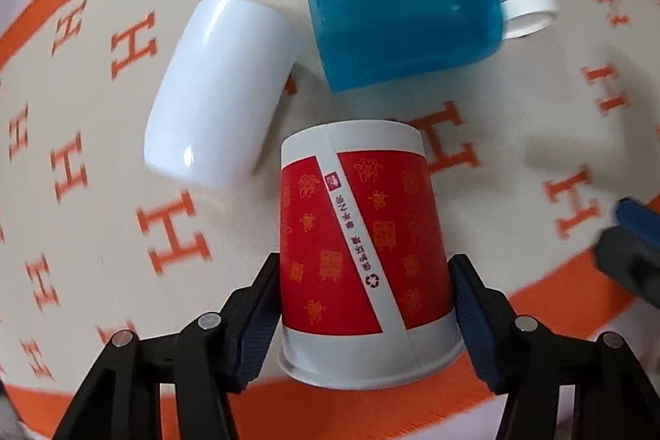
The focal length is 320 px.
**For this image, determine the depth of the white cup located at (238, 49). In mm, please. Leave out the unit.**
130

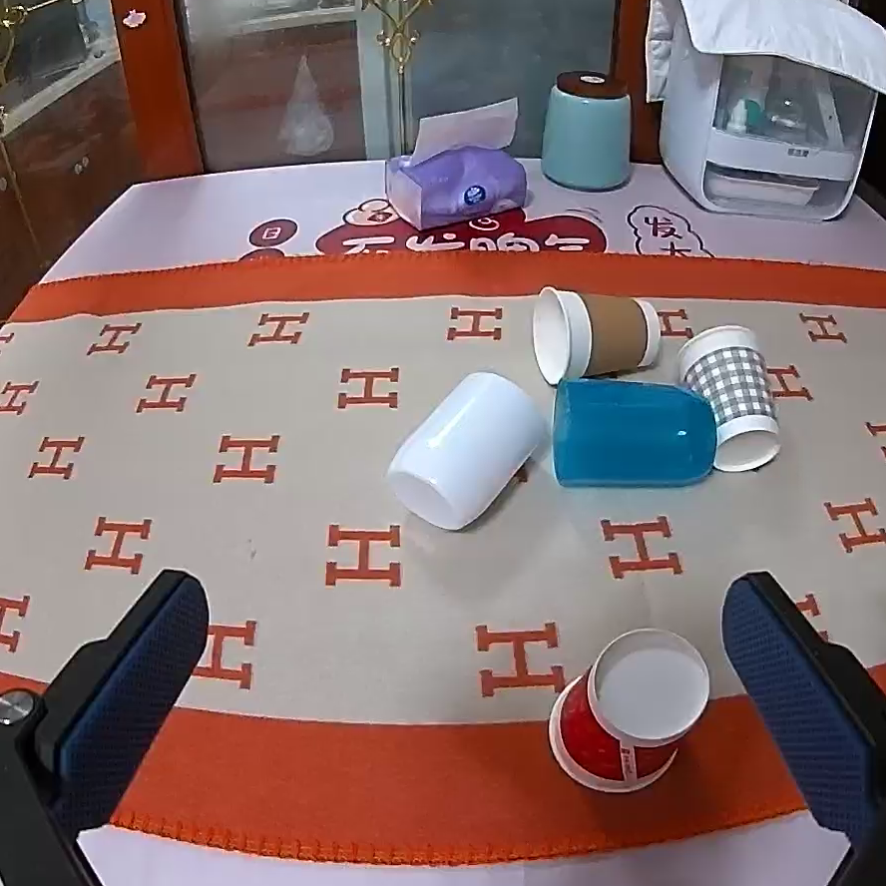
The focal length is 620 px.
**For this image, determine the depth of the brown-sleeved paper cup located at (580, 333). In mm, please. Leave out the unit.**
431

